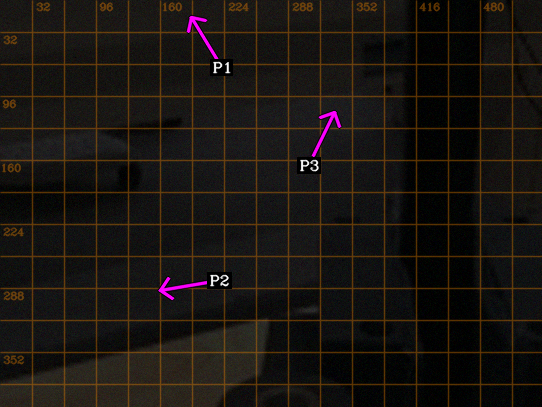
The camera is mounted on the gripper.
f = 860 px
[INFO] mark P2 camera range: 1.56 m
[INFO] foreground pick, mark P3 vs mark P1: Mark P1
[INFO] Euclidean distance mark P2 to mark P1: 0.50 m
